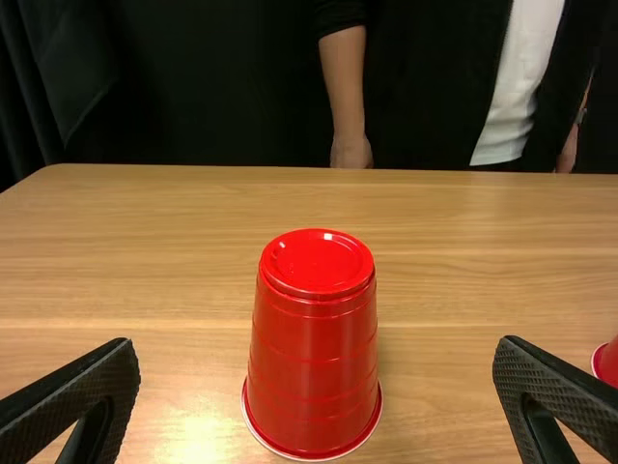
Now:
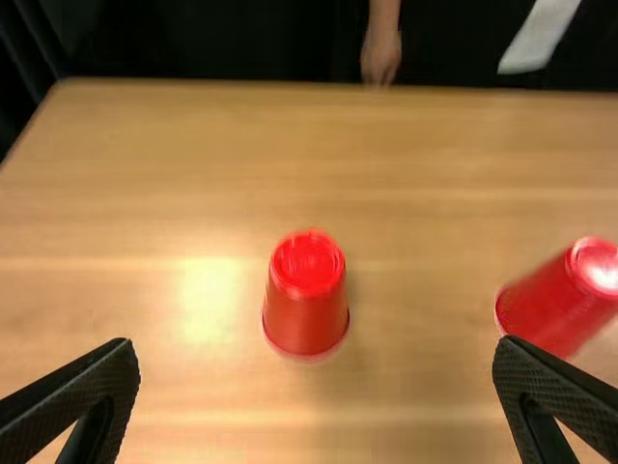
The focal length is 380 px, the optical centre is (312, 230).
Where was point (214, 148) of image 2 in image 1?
[202, 213]
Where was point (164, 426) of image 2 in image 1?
out of view
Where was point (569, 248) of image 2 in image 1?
out of view
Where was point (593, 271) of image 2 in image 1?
out of view
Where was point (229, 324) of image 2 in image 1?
[193, 405]
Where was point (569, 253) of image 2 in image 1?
out of view
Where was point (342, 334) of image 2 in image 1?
[374, 416]
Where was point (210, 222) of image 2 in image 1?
[184, 280]
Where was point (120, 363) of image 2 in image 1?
on the gripper
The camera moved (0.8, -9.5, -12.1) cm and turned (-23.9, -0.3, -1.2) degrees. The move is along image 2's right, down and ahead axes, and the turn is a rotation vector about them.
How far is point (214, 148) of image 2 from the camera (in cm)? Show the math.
In image 1: (202, 213)
Lens distortion: small
Corrected for the turn = (202, 213) rotated by (23.9, 0.3, 1.2) degrees = (194, 38)
Shift in y = 38 - 148 = -110 px
Pixels from centre = 38 - 230 = -192 px
Depth = (focal length · move down - pixels from centre · move ahead) / shift = (380 · (-9.5) - (-192) · (-12.1)) / (-110) = (-3610 - 2323.2) / (-110) = -5933.2 / (-110) = 53.9 cm
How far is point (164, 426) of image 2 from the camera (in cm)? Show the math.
In image 1: out of view, so can't triangulate
Depth by eye ≈ 33.7 cm
